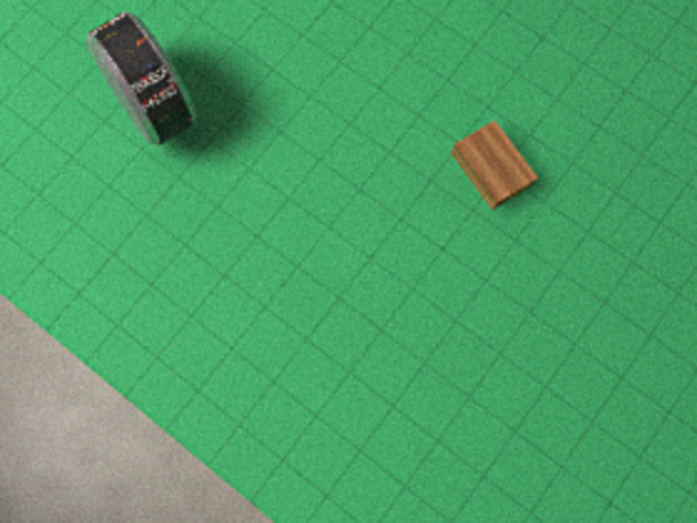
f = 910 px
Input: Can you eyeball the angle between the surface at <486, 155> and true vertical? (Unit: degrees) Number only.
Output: 90
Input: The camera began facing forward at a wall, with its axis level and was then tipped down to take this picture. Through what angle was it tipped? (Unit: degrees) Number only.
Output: 75
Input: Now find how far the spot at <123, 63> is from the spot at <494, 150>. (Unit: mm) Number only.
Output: 246
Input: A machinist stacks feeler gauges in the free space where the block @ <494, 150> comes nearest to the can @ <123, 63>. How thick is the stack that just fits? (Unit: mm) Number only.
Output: 171
